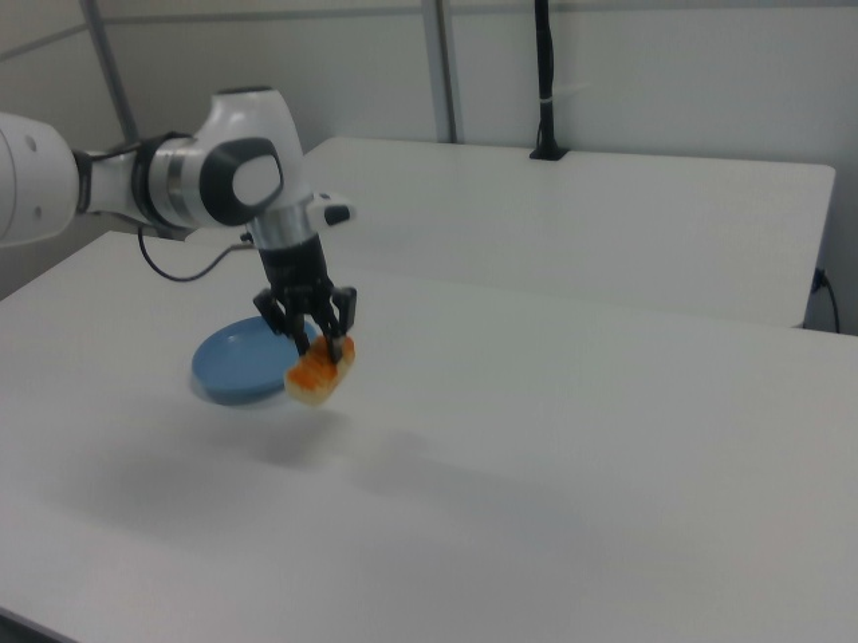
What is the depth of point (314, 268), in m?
0.980
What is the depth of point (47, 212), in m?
0.655
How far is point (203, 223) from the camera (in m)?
0.856
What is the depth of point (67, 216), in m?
0.679
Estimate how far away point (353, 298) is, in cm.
100.8
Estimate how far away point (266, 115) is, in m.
0.883
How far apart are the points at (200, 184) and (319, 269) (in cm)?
20.9
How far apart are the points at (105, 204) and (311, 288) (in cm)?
26.0
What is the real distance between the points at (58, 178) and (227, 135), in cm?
22.4
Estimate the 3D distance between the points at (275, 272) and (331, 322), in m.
0.108
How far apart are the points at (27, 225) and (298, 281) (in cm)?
36.7
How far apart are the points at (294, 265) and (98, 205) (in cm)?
22.7
